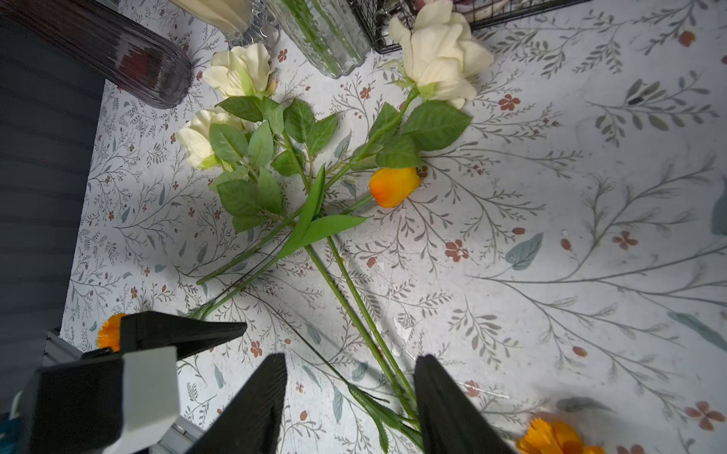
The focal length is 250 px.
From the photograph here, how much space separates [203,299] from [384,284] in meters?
0.264

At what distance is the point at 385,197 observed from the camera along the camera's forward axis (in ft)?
0.743

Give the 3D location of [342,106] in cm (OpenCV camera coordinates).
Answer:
(-1.1, -12.3, 29.1)

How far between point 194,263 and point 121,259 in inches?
7.92

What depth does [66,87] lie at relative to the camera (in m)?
0.555

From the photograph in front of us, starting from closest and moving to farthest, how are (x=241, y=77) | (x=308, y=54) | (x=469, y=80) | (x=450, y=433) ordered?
(x=450, y=433)
(x=469, y=80)
(x=308, y=54)
(x=241, y=77)

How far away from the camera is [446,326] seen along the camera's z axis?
0.726 feet

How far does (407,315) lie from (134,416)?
0.632 ft

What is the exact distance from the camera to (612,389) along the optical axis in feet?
0.570

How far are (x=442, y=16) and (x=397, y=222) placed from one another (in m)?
0.160

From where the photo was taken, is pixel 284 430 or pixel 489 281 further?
pixel 284 430

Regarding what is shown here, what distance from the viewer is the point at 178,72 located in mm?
396

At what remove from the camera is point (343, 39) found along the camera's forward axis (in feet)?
0.830

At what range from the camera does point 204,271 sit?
1.176 ft

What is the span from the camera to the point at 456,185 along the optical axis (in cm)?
23.0

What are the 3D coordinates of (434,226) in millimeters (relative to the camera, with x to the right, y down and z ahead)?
(75, 4, 235)

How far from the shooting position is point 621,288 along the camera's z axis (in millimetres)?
177

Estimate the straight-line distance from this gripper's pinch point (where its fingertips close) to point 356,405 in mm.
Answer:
191

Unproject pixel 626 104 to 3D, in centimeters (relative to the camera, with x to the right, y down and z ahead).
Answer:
(20.1, -8.0, 18.6)

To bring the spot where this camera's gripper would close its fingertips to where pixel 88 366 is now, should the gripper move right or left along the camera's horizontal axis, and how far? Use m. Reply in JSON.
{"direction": "left", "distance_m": 0.116}

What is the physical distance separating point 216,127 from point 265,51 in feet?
0.362

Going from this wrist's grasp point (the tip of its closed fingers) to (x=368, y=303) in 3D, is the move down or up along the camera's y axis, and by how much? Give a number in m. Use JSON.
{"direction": "down", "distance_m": 0.025}

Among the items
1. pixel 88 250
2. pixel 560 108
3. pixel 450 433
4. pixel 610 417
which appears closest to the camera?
pixel 450 433

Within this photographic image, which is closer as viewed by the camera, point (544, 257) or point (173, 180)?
point (544, 257)

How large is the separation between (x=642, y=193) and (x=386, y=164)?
181 millimetres

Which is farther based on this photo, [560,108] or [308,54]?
[308,54]

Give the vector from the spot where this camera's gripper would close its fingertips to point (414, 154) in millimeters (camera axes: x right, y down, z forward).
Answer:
(50, -102, 111)
